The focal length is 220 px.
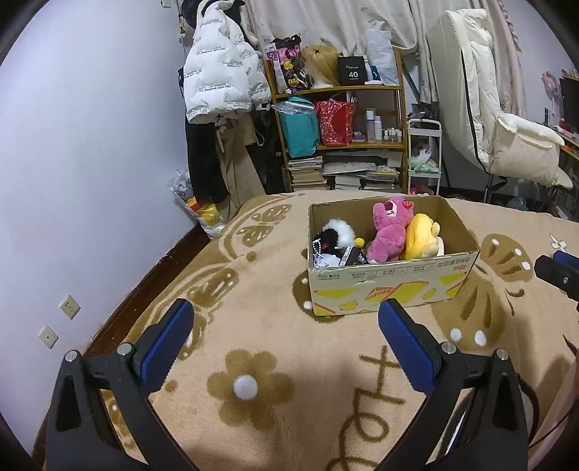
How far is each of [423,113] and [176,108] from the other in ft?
4.518

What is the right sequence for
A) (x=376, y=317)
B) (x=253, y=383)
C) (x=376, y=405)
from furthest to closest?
1. (x=376, y=317)
2. (x=253, y=383)
3. (x=376, y=405)

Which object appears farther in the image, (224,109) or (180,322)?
(224,109)

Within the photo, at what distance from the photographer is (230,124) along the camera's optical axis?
1.035 metres

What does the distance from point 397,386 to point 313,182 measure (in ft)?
3.780

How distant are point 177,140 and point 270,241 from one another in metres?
1.067

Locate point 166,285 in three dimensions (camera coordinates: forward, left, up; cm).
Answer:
(115.3, 70.5, -28.8)

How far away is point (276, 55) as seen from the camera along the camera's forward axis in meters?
0.845

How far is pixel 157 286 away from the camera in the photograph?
43.48 inches

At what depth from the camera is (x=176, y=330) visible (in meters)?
0.083

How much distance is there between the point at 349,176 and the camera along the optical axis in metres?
1.205

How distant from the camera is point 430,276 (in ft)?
0.814

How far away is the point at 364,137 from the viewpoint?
113.9cm

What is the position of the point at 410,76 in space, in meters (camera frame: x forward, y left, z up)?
(0.928, -0.743, 0.960)

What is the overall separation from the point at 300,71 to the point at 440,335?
1248mm

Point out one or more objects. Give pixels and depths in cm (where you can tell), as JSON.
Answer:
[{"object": "blanket", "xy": [253, 326], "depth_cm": 32.5}, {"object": "crowded wooden shelf", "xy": [377, 145], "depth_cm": 104.1}, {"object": "cream chair", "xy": [507, 120]}, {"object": "black-and-white furry toy", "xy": [336, 236], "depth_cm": 32.8}, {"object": "small white cart", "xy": [423, 155], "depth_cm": 99.6}, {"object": "pink plush bear", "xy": [389, 232], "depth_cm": 29.6}]

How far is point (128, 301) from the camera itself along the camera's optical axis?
927 mm

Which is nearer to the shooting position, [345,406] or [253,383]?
[345,406]
